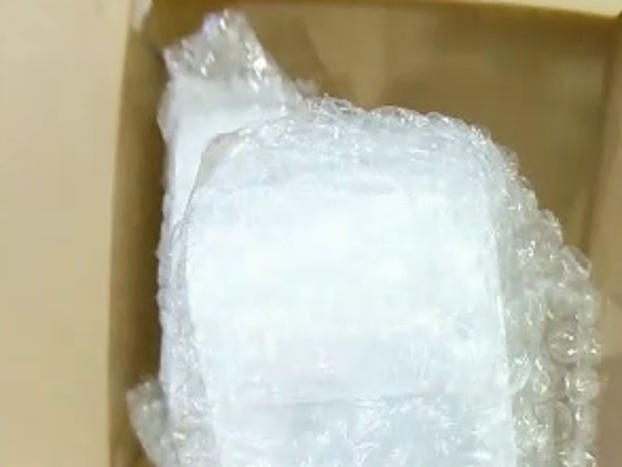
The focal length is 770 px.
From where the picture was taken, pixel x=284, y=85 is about 0.281 meters away.
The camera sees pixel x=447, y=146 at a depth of 0.115 meters.
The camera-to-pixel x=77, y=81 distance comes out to 0.299 meters.
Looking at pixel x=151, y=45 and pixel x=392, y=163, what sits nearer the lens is pixel x=392, y=163.
